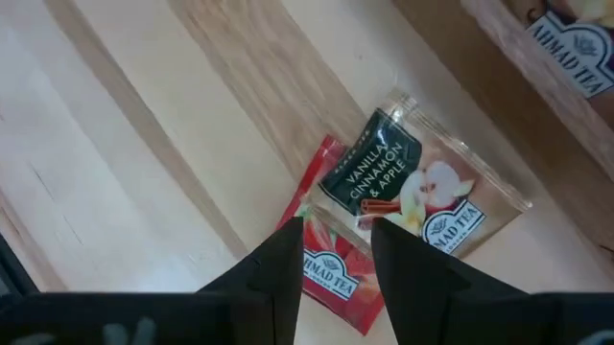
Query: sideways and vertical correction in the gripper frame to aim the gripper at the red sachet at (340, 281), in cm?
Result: 0.5 centimetres right, 4.6 centimetres down.
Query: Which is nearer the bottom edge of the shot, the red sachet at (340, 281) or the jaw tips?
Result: The red sachet at (340, 281).
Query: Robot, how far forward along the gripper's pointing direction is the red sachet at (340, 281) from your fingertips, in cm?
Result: 2.8 centimetres.
